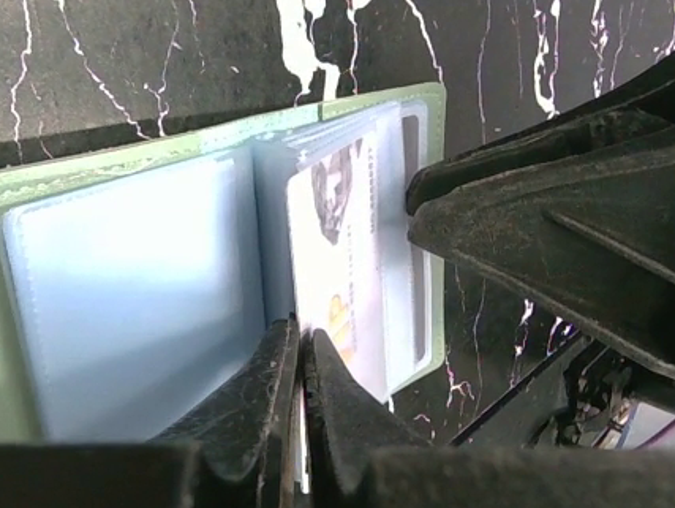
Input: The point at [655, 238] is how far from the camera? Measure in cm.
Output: The distance from the camera to the point at [655, 238] comes out to 16 cm.
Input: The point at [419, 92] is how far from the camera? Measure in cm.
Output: The distance from the camera to the point at [419, 92] comes out to 20 cm.
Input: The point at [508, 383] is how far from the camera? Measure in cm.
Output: The distance from the camera to the point at [508, 383] comes out to 31 cm.
